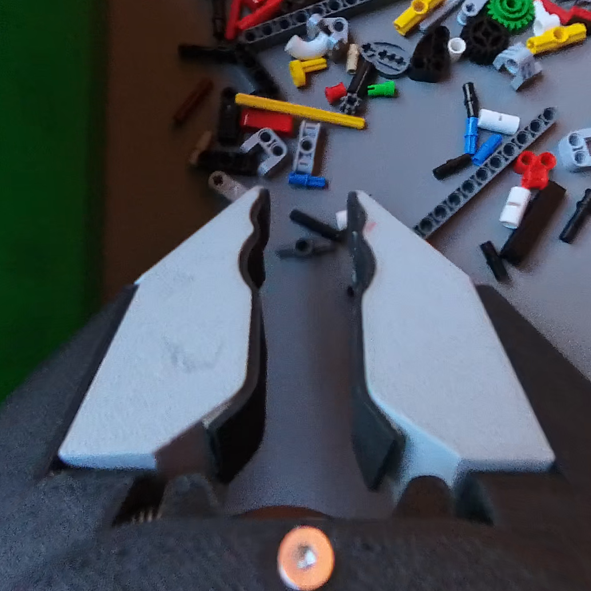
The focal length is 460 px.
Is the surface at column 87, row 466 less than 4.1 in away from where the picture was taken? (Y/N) Y
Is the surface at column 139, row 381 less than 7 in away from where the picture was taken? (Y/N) Y
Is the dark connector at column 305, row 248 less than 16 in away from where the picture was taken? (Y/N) Y
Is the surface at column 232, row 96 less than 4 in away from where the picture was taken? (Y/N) N
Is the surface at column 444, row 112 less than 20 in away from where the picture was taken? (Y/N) Y
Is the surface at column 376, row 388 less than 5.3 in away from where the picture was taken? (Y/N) Y
